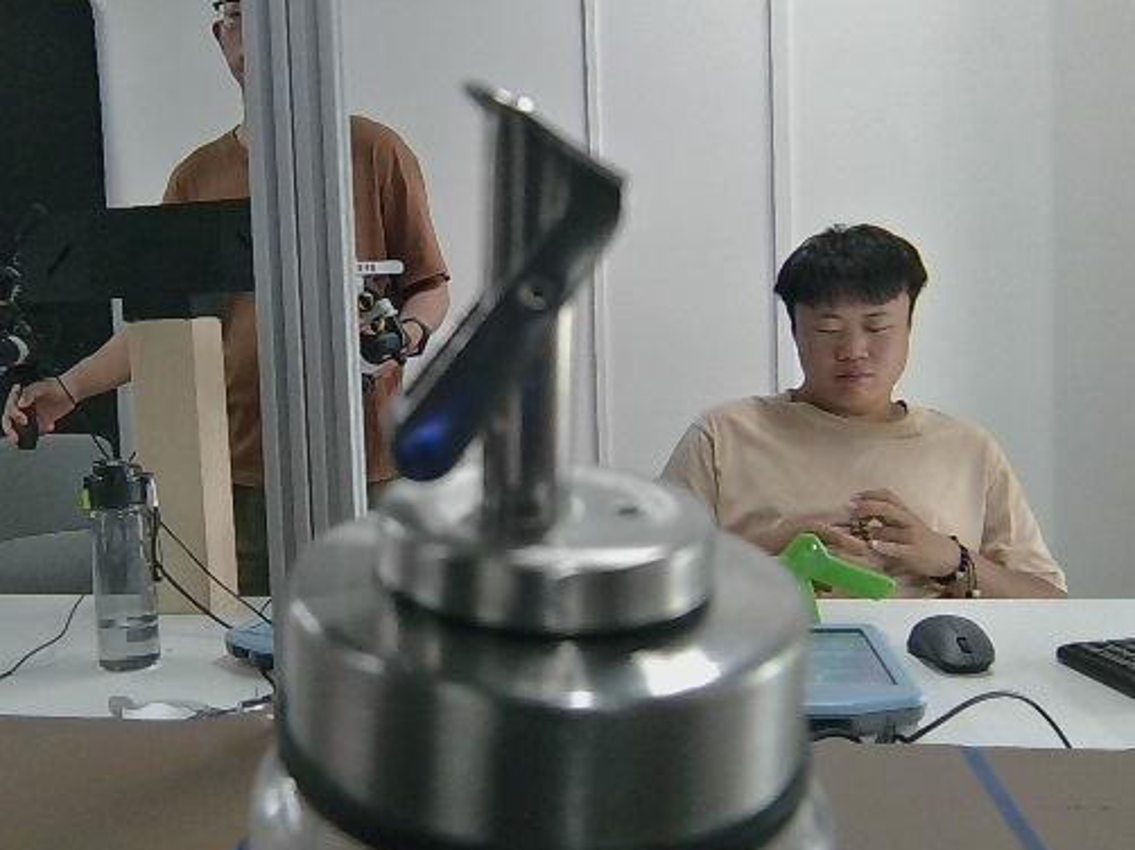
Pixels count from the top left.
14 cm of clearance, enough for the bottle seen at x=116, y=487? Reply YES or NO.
YES.
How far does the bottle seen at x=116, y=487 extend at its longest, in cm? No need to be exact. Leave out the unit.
24
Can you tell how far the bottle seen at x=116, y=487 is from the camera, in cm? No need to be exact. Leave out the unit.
117
